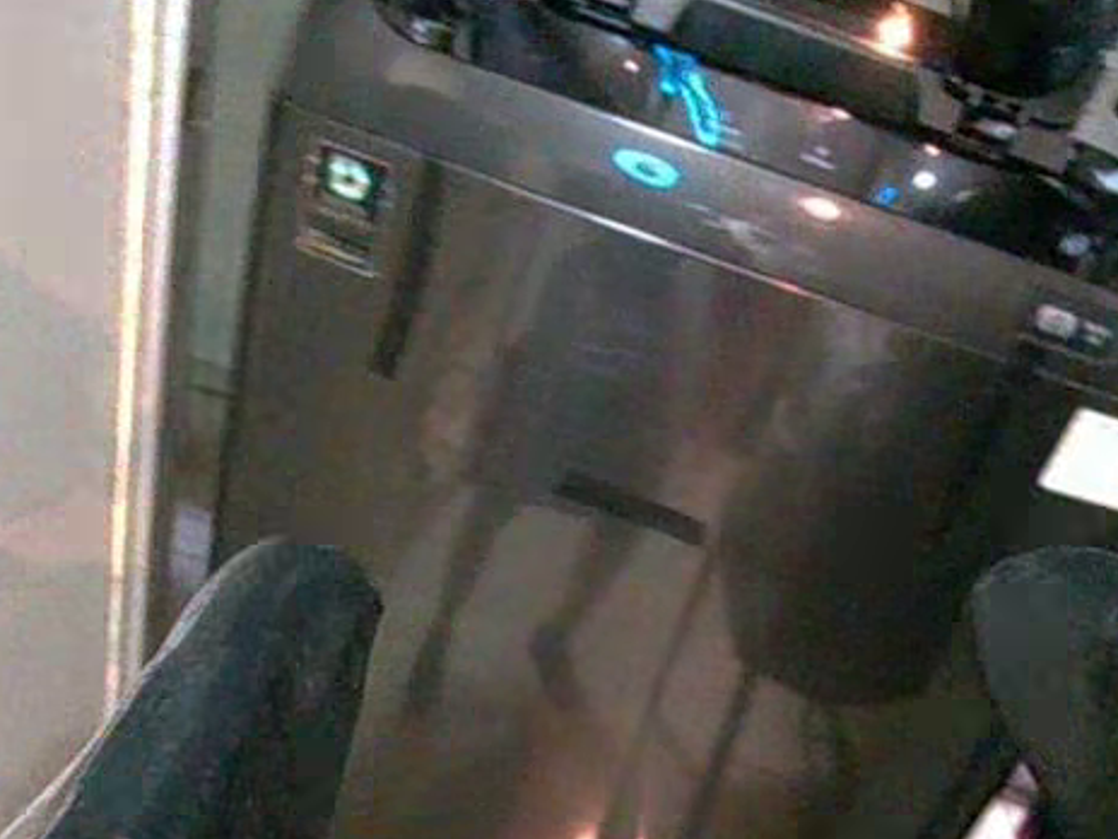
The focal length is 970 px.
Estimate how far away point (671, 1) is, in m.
0.732
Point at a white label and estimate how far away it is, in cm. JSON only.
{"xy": [1111, 461], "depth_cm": 49.4}
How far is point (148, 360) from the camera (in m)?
0.511
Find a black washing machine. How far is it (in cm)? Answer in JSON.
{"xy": [692, 326], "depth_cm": 49.1}
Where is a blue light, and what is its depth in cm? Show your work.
Location: (644, 169)
Edges: (614, 153), (676, 184)
Apparent span = √((676 − 614)² + (184 − 153)²) = 69 px
True span ≈ 3.3 cm
Depth = focal length × true span ÷ apparent span = 970 × 3.3 ÷ 69 = 46.4 cm
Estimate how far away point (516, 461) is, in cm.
53.1
